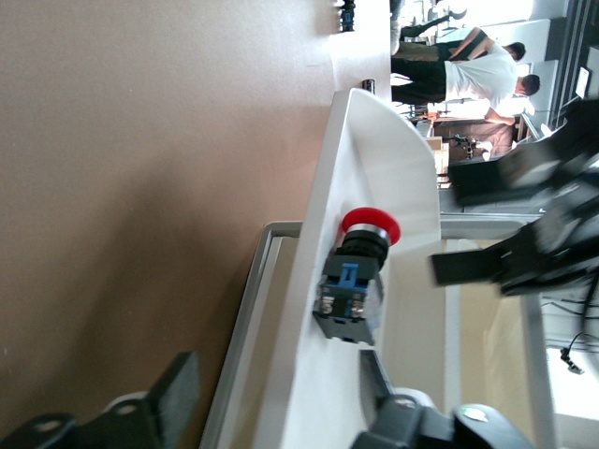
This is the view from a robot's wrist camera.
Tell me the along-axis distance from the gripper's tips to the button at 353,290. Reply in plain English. The axial distance from the jaws to the button at 353,290 is 2.8 cm.
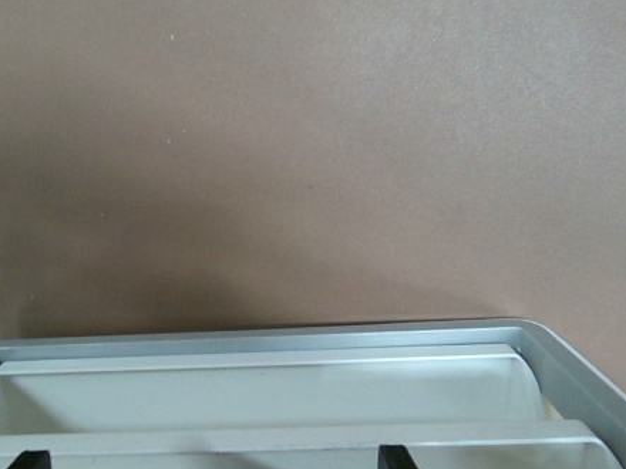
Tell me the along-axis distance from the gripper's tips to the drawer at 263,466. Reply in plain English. The axial distance from the jaws to the drawer at 263,466 is 3.0 cm.
